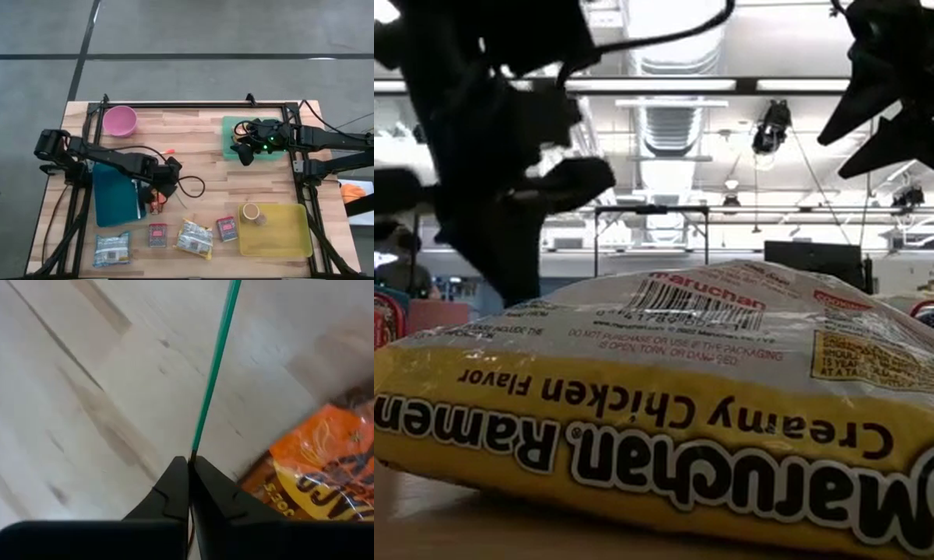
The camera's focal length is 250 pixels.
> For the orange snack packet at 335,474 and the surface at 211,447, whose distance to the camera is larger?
It's the surface at 211,447.
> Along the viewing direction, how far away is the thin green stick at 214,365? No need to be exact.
Close to 15 cm.
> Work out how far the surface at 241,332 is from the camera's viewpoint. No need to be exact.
It's about 14 cm away.
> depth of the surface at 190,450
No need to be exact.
Approximately 15 cm.
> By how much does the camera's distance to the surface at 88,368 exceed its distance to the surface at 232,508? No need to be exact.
by 10 cm
